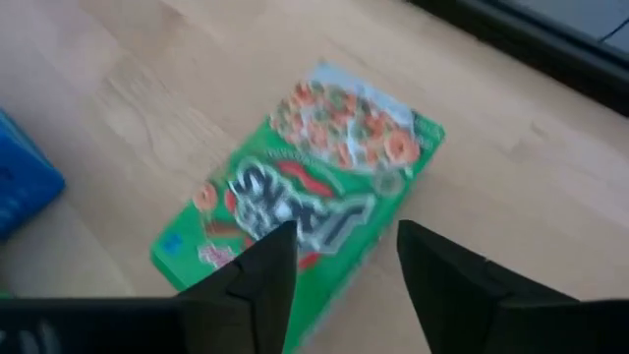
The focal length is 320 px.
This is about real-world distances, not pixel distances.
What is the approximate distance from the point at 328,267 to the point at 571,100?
0.177m

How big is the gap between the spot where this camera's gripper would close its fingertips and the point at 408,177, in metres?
0.039

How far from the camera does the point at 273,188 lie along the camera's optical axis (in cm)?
13.5

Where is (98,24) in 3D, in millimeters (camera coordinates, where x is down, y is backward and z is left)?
(-121, -245, 170)

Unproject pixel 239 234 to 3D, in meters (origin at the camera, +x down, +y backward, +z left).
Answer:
(0.023, -0.130, 0.032)

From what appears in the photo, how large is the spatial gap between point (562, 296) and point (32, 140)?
0.279 m

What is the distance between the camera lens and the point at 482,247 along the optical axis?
0.156 meters

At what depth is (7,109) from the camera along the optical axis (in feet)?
0.714

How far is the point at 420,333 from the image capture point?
14.3 cm

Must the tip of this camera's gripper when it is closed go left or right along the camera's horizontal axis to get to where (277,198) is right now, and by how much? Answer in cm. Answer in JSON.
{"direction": "left", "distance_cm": 2.7}

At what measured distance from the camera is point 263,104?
0.201m

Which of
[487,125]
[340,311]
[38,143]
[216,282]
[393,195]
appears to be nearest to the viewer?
[216,282]

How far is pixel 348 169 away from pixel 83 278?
153mm

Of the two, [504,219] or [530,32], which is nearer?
[504,219]

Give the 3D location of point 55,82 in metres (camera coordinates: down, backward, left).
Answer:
(-0.069, -0.224, 0.187)

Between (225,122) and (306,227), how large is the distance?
104 mm

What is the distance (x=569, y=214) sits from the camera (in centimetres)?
15.8

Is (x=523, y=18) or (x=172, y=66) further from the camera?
(x=172, y=66)

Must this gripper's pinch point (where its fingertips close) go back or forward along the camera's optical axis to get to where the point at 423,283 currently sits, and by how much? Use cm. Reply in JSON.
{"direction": "back", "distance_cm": 2.4}

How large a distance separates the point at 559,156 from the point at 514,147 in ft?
0.076

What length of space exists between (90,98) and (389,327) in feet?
0.776

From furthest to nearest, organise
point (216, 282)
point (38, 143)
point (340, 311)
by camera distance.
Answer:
1. point (38, 143)
2. point (340, 311)
3. point (216, 282)

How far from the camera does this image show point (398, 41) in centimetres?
21.1

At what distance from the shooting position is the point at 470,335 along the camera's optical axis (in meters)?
0.064

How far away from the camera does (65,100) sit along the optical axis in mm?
216

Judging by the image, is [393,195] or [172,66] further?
[172,66]

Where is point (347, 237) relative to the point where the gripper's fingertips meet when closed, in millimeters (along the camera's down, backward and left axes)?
(5, -14, -2)
